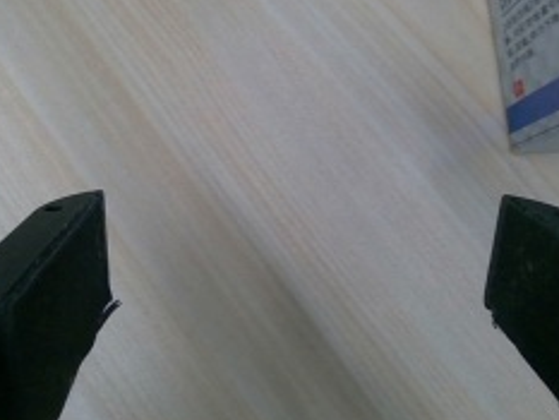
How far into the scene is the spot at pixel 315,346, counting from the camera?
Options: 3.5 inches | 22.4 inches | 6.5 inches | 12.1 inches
6.5 inches
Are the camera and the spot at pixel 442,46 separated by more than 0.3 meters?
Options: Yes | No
No
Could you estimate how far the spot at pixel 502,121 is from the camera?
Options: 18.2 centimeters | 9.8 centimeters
18.2 centimeters
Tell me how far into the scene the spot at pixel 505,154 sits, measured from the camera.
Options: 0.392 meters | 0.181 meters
0.181 meters
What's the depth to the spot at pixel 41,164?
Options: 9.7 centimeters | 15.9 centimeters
15.9 centimeters
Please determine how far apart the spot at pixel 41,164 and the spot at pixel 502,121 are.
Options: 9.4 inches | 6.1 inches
6.1 inches
